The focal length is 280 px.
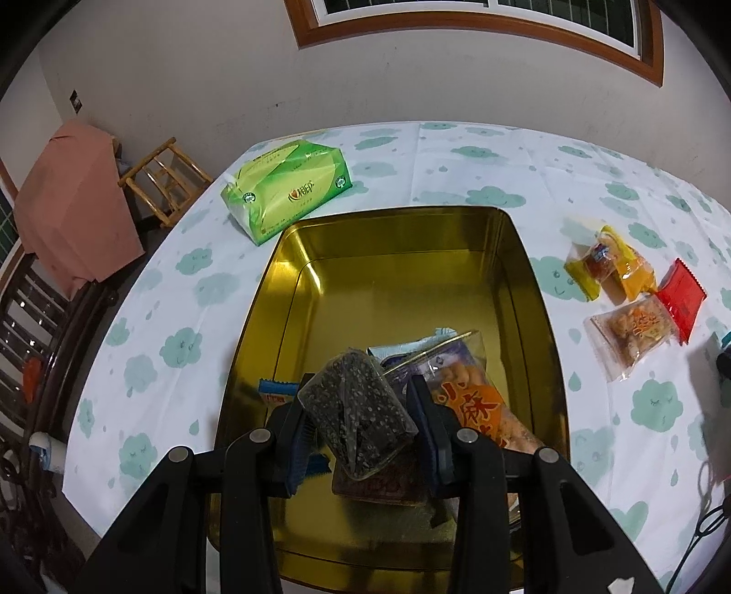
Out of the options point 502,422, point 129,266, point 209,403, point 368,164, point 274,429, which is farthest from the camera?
point 129,266

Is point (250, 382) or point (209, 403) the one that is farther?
point (209, 403)

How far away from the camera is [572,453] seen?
12.4 centimetres

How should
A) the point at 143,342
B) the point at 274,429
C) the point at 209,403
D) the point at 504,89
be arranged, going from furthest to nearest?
the point at 504,89 → the point at 143,342 → the point at 209,403 → the point at 274,429

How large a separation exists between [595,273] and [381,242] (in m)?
0.19

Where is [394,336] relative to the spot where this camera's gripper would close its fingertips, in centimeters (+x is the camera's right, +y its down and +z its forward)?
(2.2, -1.6, 6.8)

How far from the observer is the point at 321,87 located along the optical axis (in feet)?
2.90

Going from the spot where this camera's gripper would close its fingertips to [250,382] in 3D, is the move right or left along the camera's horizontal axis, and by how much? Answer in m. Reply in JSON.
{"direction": "left", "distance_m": 0.071}

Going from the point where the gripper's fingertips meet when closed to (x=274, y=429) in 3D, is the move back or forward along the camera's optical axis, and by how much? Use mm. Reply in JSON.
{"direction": "back", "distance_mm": 49}

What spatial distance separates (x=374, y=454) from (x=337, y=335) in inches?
5.38

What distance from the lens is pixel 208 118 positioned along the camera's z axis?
1.03 meters

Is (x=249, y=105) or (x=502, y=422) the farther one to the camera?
(x=249, y=105)

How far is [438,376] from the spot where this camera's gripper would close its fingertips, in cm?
3.9

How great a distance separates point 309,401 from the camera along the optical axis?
86mm

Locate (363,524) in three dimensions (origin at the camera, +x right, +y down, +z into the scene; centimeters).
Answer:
(0.0, 12.5, 13.0)

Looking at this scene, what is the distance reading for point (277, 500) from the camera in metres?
0.14

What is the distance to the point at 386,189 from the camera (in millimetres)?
305

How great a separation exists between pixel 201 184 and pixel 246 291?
1.49 meters

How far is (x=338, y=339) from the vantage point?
0.20m

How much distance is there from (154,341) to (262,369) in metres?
0.18

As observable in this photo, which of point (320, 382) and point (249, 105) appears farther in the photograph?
point (249, 105)

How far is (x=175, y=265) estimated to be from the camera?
1.030 ft

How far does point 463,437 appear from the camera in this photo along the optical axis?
7.3cm

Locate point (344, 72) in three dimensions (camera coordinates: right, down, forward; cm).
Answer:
(-8.0, -93.9, 81.6)

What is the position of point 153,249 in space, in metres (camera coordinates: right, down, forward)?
(-1.568, -0.452, 1.625)

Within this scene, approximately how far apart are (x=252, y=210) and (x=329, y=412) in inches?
9.80

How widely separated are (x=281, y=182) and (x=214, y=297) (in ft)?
0.46
